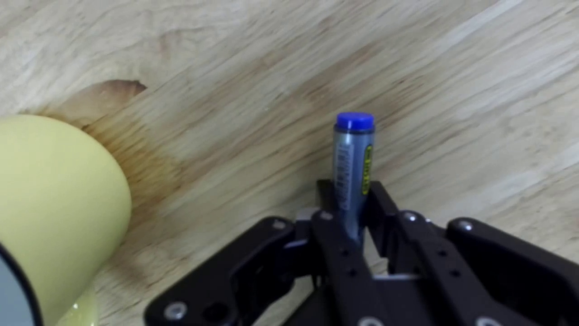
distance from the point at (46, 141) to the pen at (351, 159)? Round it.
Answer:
The point at (46, 141) and the pen at (351, 159) are 13 centimeters apart.
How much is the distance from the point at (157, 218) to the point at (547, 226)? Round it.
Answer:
The direct distance between the point at (157, 218) and the point at (547, 226) works out to 23 centimeters.
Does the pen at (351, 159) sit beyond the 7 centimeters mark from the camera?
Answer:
yes
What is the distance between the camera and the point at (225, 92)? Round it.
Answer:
Along the camera's viewing axis, the point at (225, 92) is 16 centimeters out.
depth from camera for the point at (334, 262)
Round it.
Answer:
The z-distance from the camera to the point at (334, 262) is 9 centimeters.
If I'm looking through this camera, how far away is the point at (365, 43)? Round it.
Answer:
Relative to the camera, the point at (365, 43) sits at a depth of 16 centimeters.
